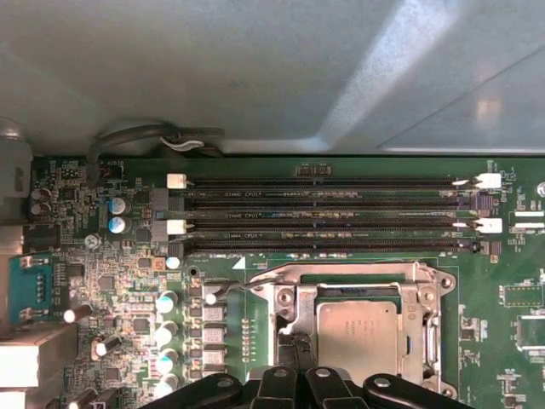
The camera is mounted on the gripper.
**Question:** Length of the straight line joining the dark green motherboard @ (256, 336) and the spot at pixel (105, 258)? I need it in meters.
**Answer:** 0.085

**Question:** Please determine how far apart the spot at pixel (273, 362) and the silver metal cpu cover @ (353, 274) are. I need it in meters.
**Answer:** 0.057

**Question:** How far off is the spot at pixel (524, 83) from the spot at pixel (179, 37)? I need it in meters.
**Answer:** 0.080

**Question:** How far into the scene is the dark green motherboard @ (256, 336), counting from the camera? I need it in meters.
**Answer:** 0.166

